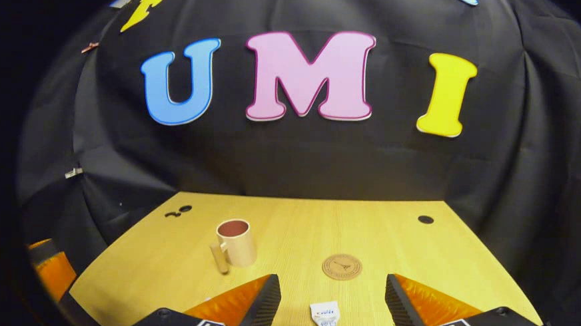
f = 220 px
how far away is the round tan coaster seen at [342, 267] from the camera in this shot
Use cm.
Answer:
40.7 cm.
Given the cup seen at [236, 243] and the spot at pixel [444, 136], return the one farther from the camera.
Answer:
The spot at pixel [444, 136].
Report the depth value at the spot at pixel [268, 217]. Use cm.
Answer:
64.9 cm.
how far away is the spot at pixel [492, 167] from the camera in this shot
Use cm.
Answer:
53.2 cm.
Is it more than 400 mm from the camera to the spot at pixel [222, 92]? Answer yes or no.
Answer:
Yes.
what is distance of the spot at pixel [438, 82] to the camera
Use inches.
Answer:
19.3 in.
